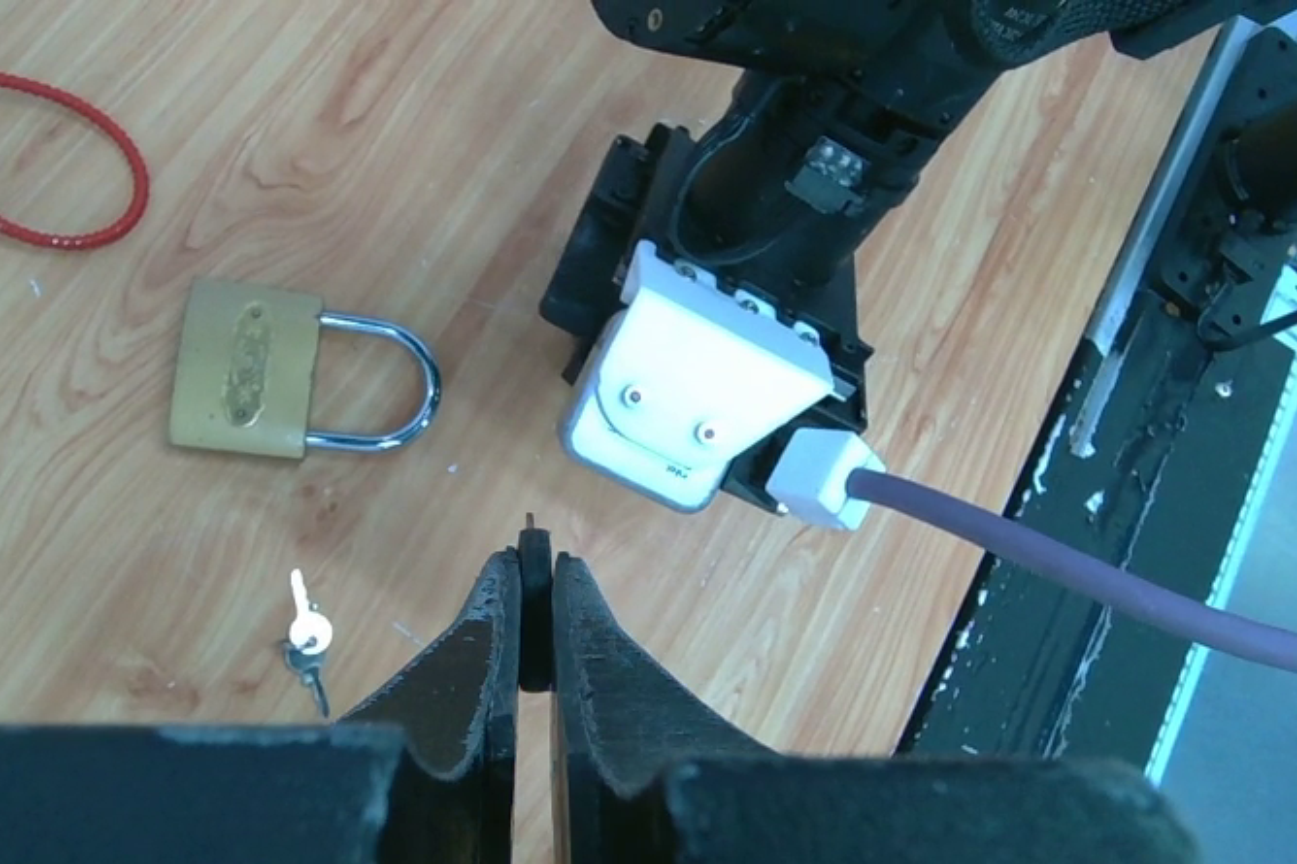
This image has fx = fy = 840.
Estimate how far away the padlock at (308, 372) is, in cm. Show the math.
True size ≈ 6.3 cm
Opposite edges: (298, 456), (318, 298)
Size in the image = √((318 − 298)² + (456 − 298)²) = 159 px
Distance = focal length × true size ÷ size in the image = 840 × 6.3 ÷ 159 = 33.3 cm
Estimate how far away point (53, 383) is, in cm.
31.8
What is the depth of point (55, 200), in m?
0.327
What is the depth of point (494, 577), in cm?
12.9
